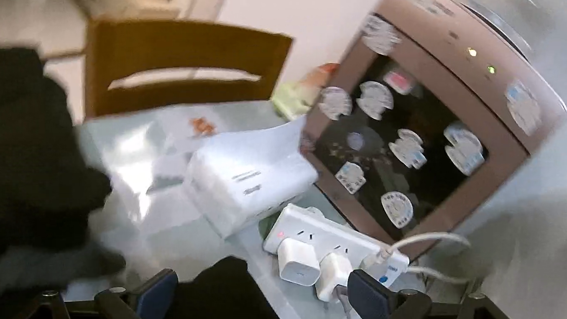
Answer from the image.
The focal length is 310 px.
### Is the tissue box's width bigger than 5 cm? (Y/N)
Y.

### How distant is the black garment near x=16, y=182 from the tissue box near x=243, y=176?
distance from the tissue box near x=243, y=176 to the black garment near x=16, y=182 is roughly 22.6 cm

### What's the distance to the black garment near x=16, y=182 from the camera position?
In camera coordinates, the black garment near x=16, y=182 has a depth of 16.5 cm.

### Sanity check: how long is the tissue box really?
The length of the tissue box is about 14.6 cm.

